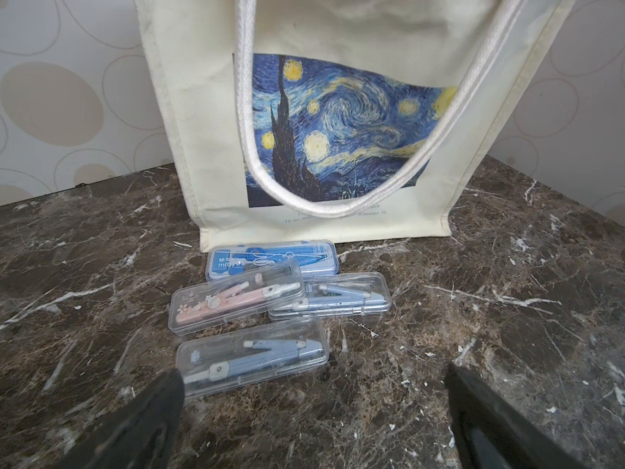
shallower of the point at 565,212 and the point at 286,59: the point at 286,59
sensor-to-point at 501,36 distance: 17.9 cm
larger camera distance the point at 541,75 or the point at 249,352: the point at 541,75
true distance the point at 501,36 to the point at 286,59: 15.7 cm
